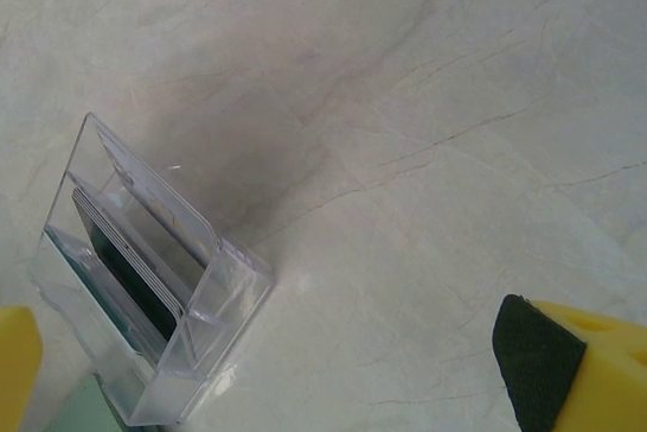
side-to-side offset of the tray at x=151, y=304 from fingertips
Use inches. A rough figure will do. 2 in to the left
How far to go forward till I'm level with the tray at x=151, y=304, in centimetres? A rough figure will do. about 8 cm
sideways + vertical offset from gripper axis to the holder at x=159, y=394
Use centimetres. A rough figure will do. 5 cm to the left, 11 cm down
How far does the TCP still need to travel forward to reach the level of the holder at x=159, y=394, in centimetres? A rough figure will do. about 7 cm
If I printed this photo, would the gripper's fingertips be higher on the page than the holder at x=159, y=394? yes
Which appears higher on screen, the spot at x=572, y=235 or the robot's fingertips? the spot at x=572, y=235
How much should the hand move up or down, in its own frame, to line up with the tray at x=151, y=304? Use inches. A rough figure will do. 3 in down
